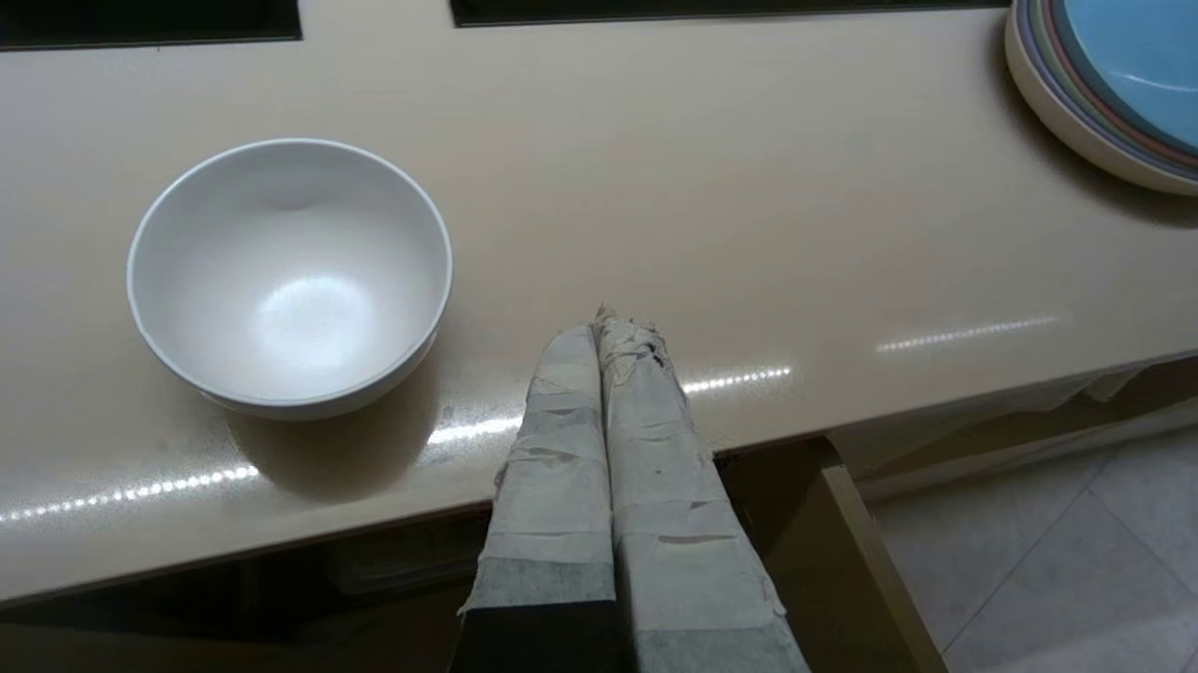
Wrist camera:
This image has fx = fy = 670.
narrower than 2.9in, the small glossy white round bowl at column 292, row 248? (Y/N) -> N
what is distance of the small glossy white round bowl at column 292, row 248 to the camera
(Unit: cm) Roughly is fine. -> about 29cm
